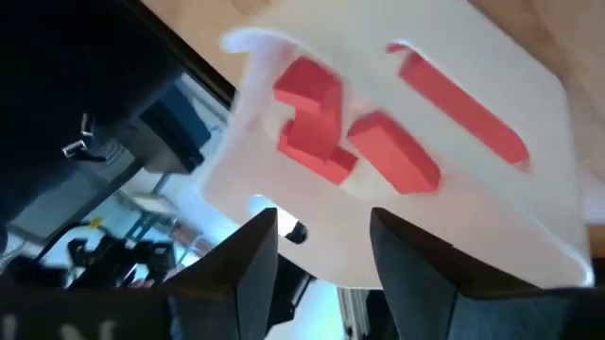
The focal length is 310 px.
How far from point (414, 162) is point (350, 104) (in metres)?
0.053

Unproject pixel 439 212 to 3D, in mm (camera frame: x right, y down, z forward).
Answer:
(85, 27, 189)

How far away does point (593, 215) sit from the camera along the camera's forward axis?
0.168m

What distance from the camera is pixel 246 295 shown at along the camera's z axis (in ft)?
0.218

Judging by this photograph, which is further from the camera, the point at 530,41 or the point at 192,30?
the point at 192,30

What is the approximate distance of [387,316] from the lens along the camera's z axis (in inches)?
11.10

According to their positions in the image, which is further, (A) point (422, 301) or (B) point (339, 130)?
(B) point (339, 130)

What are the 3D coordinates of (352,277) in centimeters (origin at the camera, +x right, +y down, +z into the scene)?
(3.7, 7.7, 22.0)

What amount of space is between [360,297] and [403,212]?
0.347 ft

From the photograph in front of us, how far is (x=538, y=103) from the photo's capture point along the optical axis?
0.120m

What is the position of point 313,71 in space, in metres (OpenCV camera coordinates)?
(0.008, -0.056, 0.176)

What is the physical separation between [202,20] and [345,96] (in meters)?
0.110

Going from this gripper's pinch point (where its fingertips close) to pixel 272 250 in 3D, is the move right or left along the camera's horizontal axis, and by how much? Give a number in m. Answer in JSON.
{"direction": "left", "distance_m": 0.018}

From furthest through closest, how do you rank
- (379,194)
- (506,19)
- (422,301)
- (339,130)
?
1. (379,194)
2. (339,130)
3. (506,19)
4. (422,301)

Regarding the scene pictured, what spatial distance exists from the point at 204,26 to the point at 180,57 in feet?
0.127

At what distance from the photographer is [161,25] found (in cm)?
22.7

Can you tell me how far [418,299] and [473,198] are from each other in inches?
4.62

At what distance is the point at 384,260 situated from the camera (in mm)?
98

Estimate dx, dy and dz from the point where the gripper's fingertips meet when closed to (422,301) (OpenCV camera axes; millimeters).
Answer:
(19, 14, -35)

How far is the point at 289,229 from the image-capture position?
24.5 centimetres

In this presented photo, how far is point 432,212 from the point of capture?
0.634 ft

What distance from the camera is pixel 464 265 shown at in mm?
63

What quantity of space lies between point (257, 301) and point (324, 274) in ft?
0.551

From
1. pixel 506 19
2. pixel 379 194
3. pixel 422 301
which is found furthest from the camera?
pixel 379 194

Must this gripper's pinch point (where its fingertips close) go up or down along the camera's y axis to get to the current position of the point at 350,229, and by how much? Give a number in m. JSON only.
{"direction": "down", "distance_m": 0.029}

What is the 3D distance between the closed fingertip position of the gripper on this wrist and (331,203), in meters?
0.142

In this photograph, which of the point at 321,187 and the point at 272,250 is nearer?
the point at 272,250
